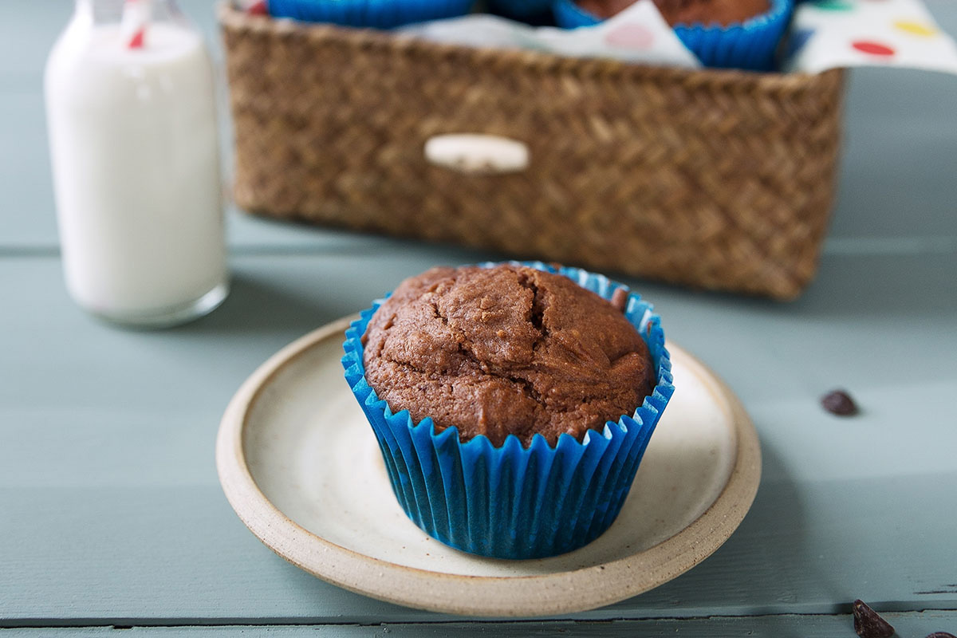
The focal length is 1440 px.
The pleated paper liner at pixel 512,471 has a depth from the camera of 349 mm.
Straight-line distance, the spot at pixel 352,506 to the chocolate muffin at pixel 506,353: 60 mm.
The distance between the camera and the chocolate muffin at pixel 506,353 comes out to 361 mm.
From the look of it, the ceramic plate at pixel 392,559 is 358 mm from the camera.
